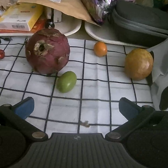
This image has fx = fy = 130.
Width across the pomegranate at (47, 51), please. I need it in centimetres.
7.2
depth from camera for the pomegranate at (47, 51)
I need it in centimetres.
18.0
